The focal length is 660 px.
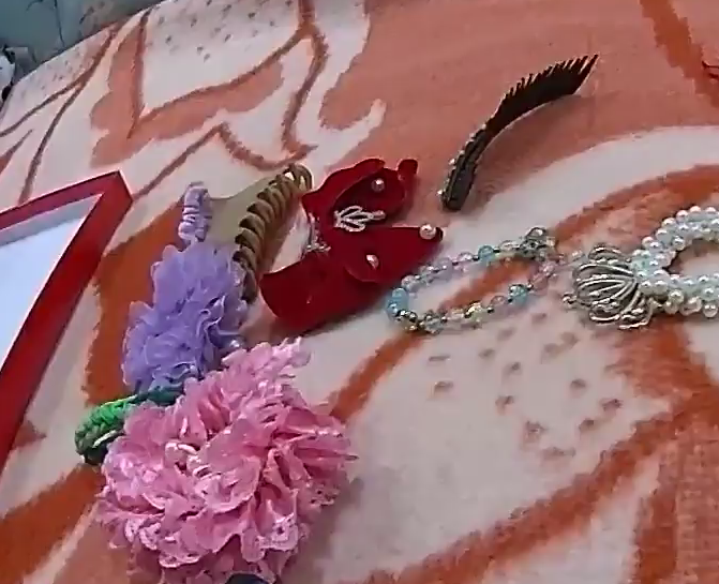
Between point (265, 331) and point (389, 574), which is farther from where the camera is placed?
point (265, 331)

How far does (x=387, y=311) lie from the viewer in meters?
0.288

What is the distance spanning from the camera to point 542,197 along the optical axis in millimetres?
314

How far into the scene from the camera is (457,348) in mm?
255

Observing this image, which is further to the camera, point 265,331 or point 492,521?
point 265,331

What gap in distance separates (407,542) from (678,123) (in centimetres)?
26.5

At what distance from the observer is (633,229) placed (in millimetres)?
275

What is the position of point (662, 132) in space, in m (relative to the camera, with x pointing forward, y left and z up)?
(0.320, -0.156, 0.090)

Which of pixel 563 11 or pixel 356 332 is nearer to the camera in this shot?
pixel 356 332

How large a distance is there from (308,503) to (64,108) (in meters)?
0.642

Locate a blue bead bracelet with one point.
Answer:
[470, 284]

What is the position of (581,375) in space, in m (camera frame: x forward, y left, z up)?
(0.220, -0.077, -0.029)

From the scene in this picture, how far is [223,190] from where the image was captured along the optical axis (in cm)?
47.7

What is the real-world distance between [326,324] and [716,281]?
16.8cm

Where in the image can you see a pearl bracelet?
(695, 268)

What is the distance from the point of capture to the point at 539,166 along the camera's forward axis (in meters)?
0.335

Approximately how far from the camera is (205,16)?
0.635 meters

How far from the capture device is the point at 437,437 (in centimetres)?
21.9

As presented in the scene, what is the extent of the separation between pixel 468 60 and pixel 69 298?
321mm

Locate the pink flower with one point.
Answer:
[224, 466]
